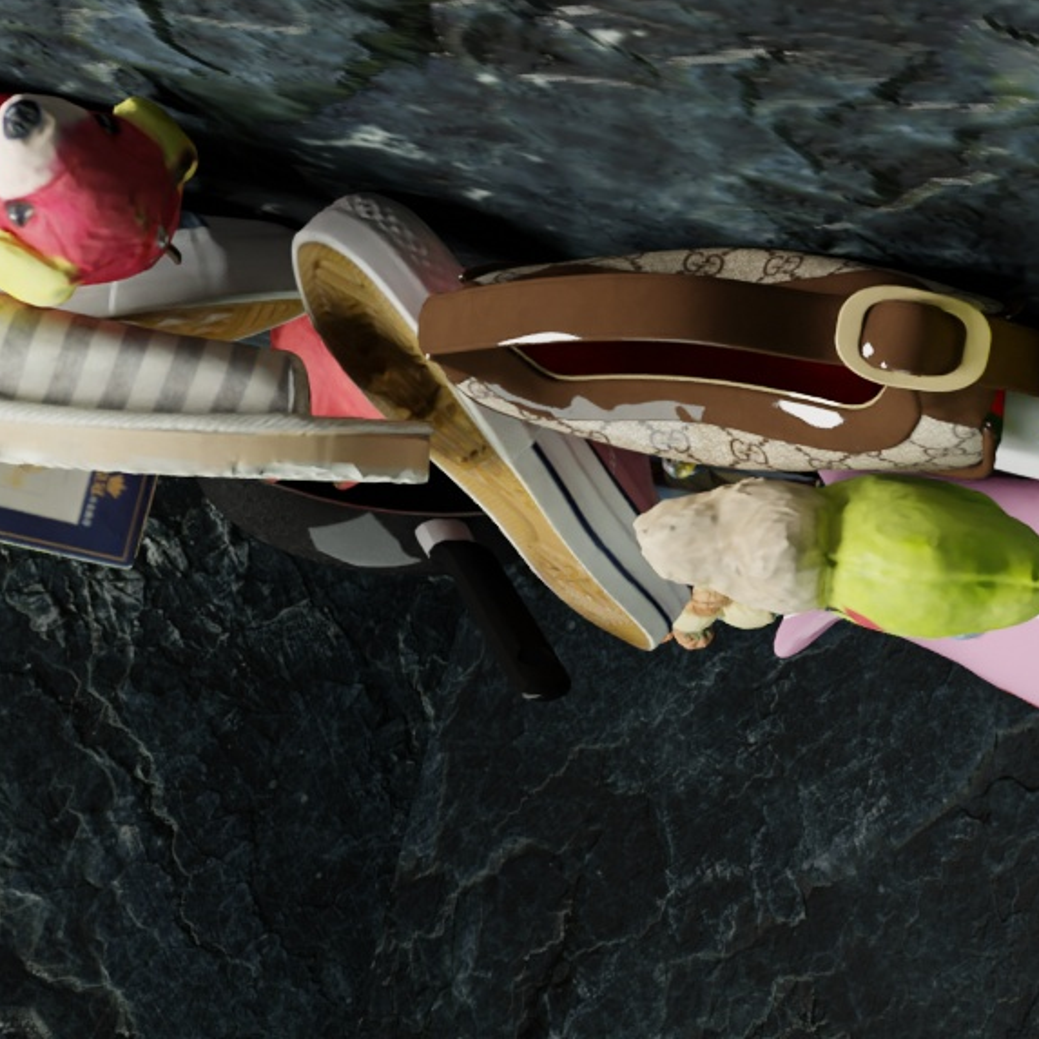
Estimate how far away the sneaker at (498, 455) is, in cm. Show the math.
Opposite edges: (311, 217), (676, 613)
Real span across the view ~ 19.4 cm
Span in pixels = sqrt((676 - 311)**2 + (613 - 217)**2) = 539 px
Focal length ~ 1660 px
Depth = focal length * real span / span in pixels = 1660 * 19.4 / 539 = 59.7 cm
